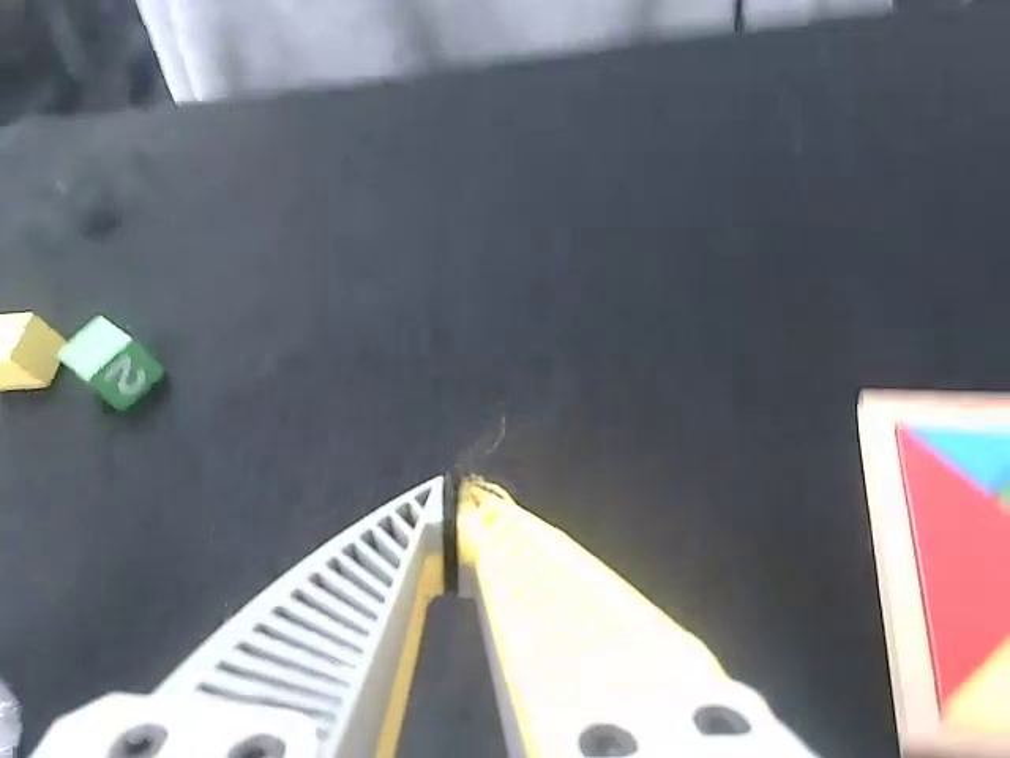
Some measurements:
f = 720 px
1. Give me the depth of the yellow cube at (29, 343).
37.0cm
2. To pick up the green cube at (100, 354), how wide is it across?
2.8cm
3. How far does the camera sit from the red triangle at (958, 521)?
24.5cm
